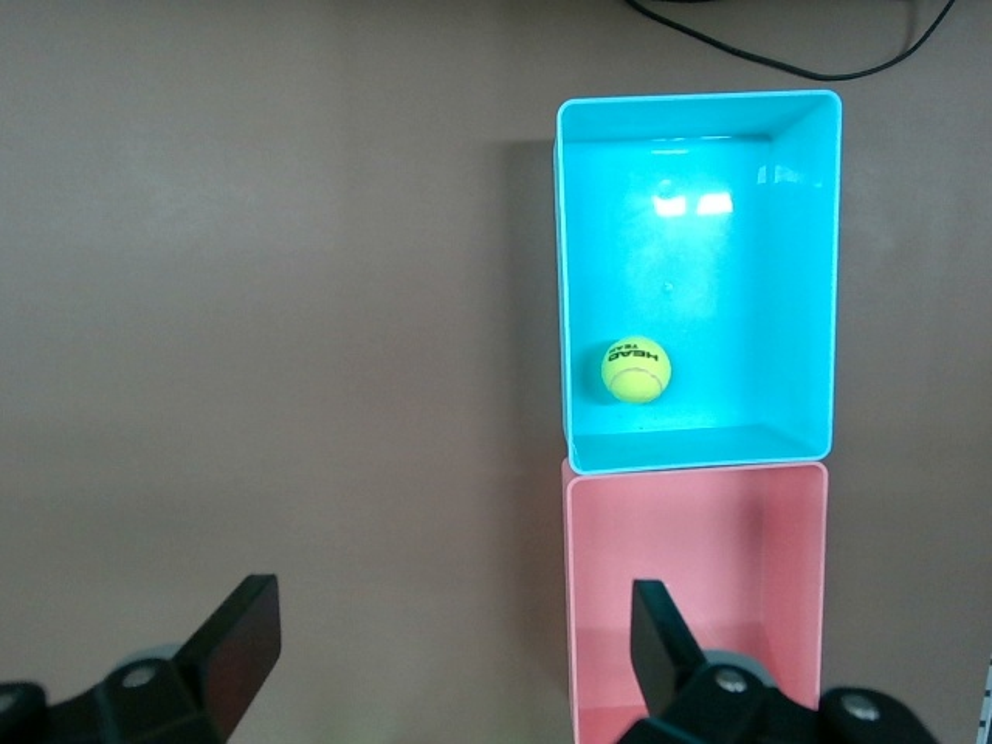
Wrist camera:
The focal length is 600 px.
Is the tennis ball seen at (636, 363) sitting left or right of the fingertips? right
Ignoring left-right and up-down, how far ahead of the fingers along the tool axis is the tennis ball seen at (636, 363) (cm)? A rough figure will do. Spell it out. forty-one centimetres
